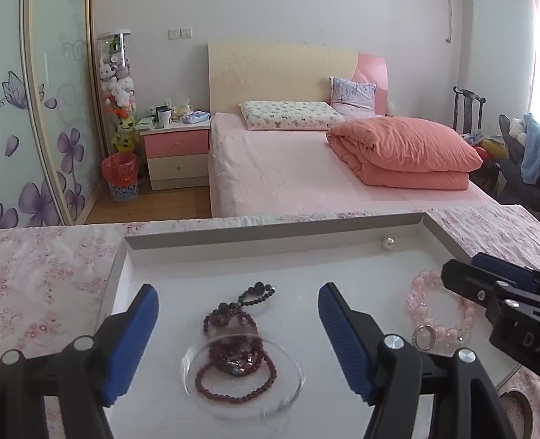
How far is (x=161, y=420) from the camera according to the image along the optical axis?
0.124m

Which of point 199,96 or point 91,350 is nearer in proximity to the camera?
point 91,350

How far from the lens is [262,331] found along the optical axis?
0.624 feet

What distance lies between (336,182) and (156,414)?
3.527ft

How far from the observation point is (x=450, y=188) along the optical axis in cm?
113.0

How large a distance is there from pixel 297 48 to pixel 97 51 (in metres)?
1.479

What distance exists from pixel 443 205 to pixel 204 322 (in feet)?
3.791

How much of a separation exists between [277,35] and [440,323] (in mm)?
2128

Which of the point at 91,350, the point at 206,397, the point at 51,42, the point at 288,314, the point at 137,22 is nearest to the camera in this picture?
the point at 91,350

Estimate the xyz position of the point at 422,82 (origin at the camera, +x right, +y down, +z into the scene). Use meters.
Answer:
(1.544, -1.330, 2.156)

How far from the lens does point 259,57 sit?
1.745m

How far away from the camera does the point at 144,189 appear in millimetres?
1823

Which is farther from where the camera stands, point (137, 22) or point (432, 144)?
point (137, 22)

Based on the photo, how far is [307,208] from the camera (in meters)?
0.937

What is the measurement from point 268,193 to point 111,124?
1.399 m

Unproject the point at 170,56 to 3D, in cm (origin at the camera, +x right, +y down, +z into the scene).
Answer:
(-68.7, -119.3, 164.9)

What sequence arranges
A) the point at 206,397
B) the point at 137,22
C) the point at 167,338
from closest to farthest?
1. the point at 206,397
2. the point at 167,338
3. the point at 137,22

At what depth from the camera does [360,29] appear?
1.798 m

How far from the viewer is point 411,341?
0.183 m

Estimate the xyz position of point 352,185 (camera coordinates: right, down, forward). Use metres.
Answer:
(0.346, -0.140, 1.101)

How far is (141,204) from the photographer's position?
1666 mm

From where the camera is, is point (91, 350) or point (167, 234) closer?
point (91, 350)

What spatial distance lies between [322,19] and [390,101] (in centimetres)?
96.6
